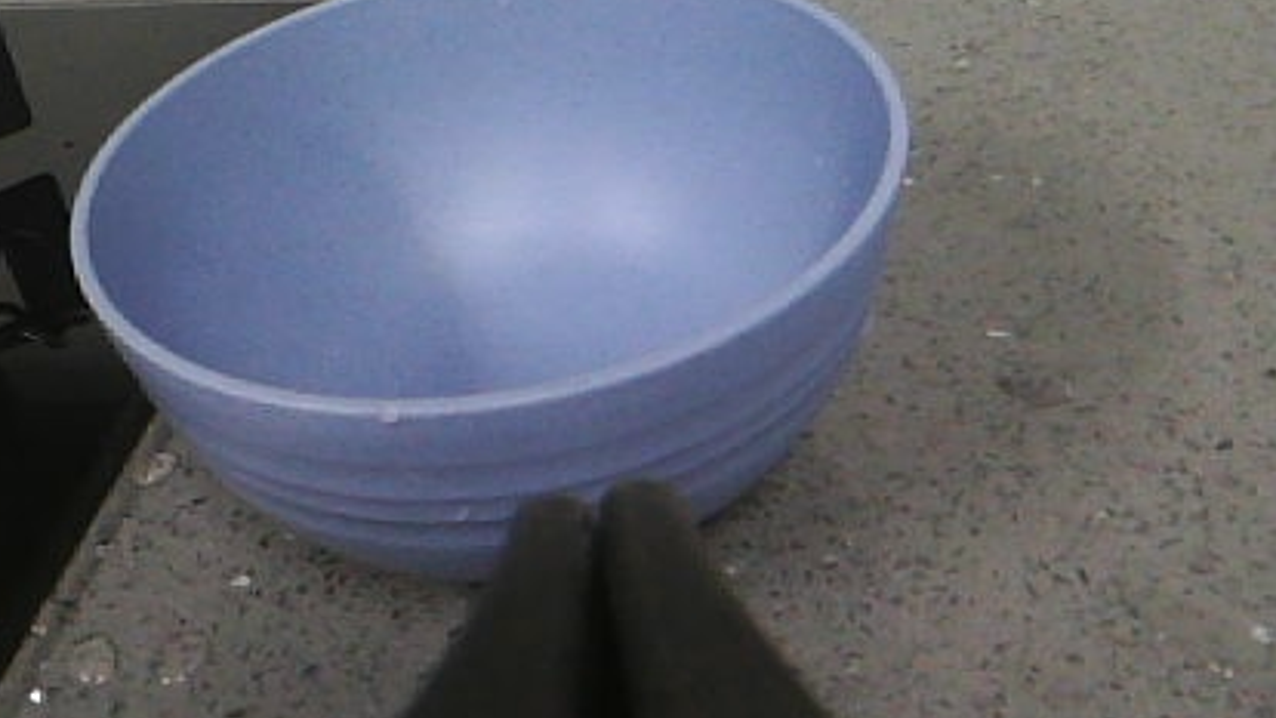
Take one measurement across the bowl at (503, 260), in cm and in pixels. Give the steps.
Actual size: about 12.9 cm
Edge pixels: (124, 360), (909, 155)
Apparent size = sqrt((909 - 124)^2 + (360 - 155)^2) = 811 px
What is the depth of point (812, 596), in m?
0.27
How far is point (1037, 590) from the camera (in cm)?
26.4
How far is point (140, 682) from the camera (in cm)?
27.0
